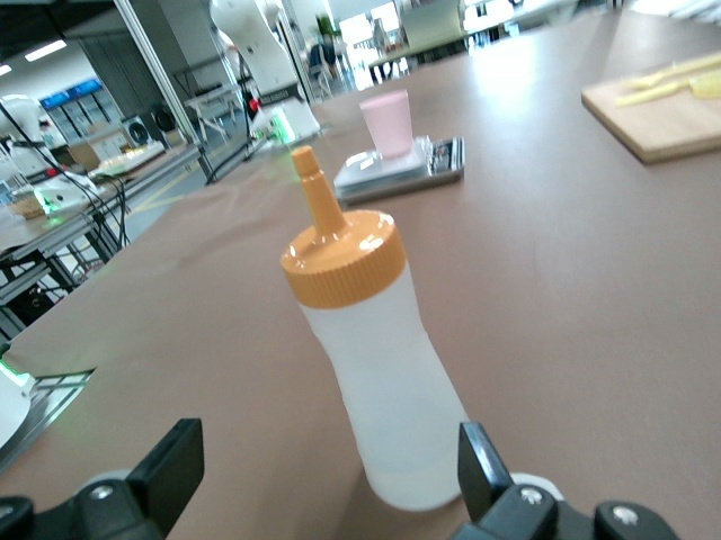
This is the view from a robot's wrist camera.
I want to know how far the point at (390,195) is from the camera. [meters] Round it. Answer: Depth: 0.66 meters.
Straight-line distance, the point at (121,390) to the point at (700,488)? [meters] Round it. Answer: Straight line: 0.47 meters.
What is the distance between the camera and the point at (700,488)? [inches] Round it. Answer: Maybe 8 inches.
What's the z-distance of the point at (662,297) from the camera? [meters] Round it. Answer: Its depth is about 0.31 meters.
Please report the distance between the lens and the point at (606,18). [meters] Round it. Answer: 1.42 meters.
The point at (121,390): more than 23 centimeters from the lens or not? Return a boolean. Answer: True
